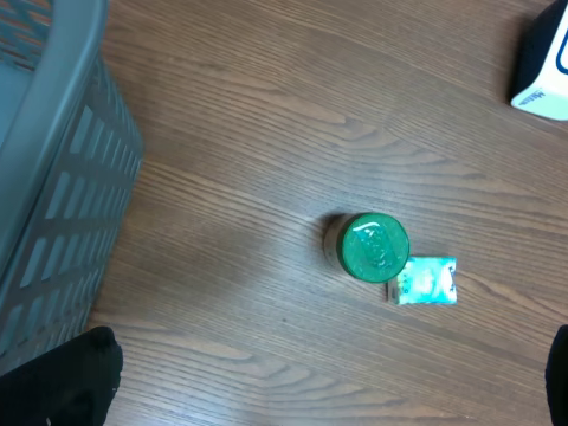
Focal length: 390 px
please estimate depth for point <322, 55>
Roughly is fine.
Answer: Approx. 17 inches.
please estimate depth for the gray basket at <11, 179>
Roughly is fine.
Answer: Approx. 5 inches.
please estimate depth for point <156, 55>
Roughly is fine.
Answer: Approx. 17 inches.
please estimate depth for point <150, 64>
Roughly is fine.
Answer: Approx. 16 inches.
